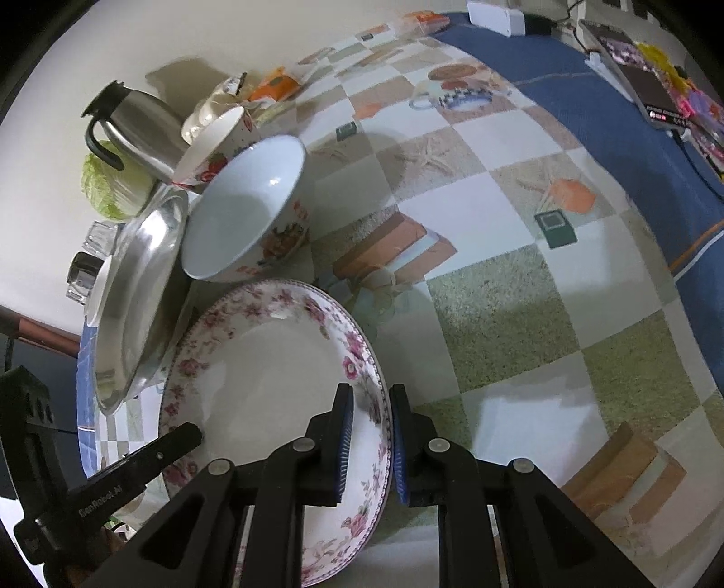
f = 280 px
Estimate the distance from the camera to the surface at column 487, row 215. (Unit: cm) No need to be exact. Tell me briefly.
I'd estimate 14cm.

Is the surface at column 428, row 162 farther from the camera than the surface at column 466, row 369, or is it the other way around? Tell me briefly.
The surface at column 428, row 162, I'd say.

Which is the closer of the two, the surface at column 440, row 368 or the surface at column 412, row 92? Tell me briefly.
It's the surface at column 440, row 368.

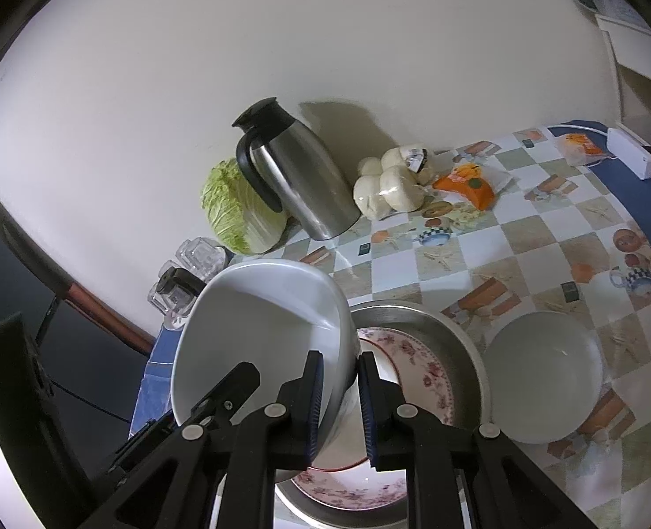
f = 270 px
Estimate the distance from the camera to the surface at column 217, row 258. (Unit: cm) No need to be exact. Tell me briefly.
I'd estimate 71cm.

Is the surface at column 218, row 117 farther from the camera than the surface at column 437, row 288, or is it the other way around? Tell me briefly.
The surface at column 218, row 117, I'd say.

Which is the closer of the two, the surface at column 119, row 356 or the surface at column 244, row 221? Tell me briefly.
It's the surface at column 244, row 221.

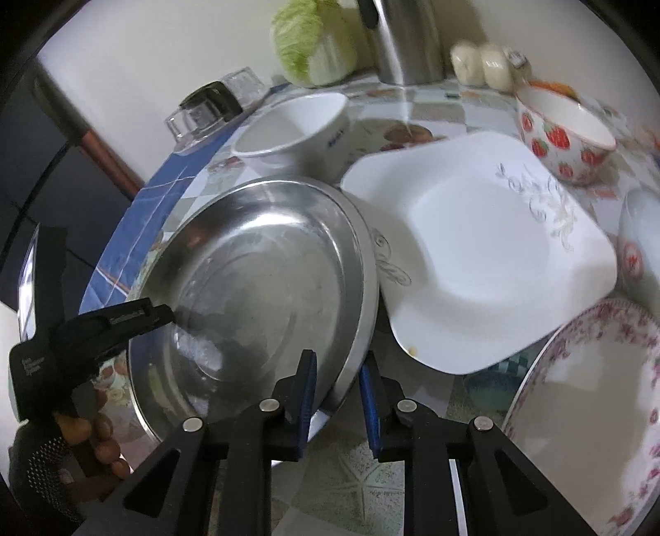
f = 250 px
Estimate the distance from the camera to the surface at column 418, row 428. (Unit: cm) No need to be exact. Tell me briefly.
I'd estimate 7cm.

Is the surface at column 459, row 347 farther from the camera than the surface at column 468, row 221, or is it the other way around? Tell me briefly.
The surface at column 468, row 221, I'd say.

Which is the closer of the two, the surface at column 186, row 338 or the surface at column 502, row 349? Tell me briefly.
It's the surface at column 502, row 349.

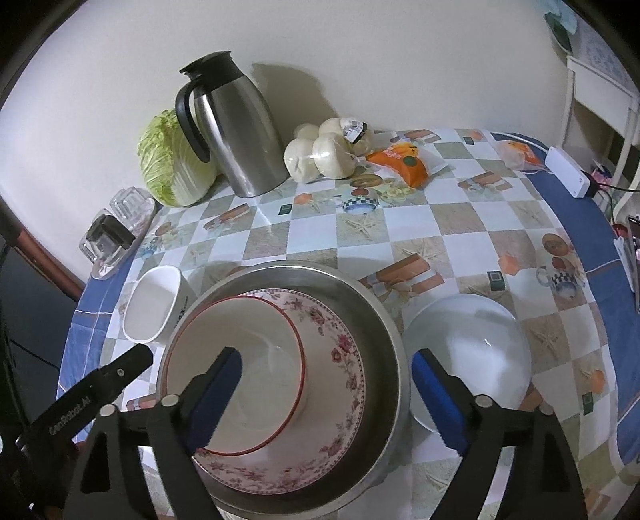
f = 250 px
Estimate the distance from the camera to the surface at column 161, row 323. (Unit: cm) No need to be exact. Tell me briefly.
I'd estimate 31cm.

Is the surface at column 258, row 418 farther from the camera than the surface at column 361, row 433, or is it the other way around? Tell me briefly.
The surface at column 258, row 418, I'd say.

Which is the closer of the two, the surface at column 522, row 228 or the surface at column 325, row 415? Tell me briefly.
It's the surface at column 325, row 415.

